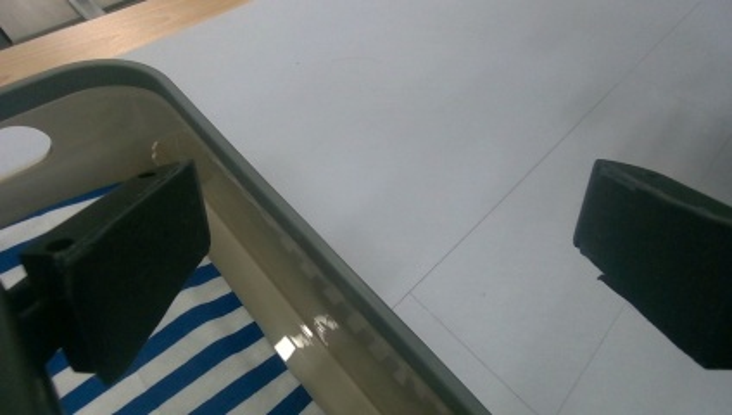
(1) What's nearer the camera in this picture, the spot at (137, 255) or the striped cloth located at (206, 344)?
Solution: The spot at (137, 255)
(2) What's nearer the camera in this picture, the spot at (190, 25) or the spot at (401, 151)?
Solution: The spot at (401, 151)
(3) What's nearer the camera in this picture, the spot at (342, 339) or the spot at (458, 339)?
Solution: The spot at (342, 339)
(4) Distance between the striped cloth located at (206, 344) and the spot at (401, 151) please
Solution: 17.3 centimetres
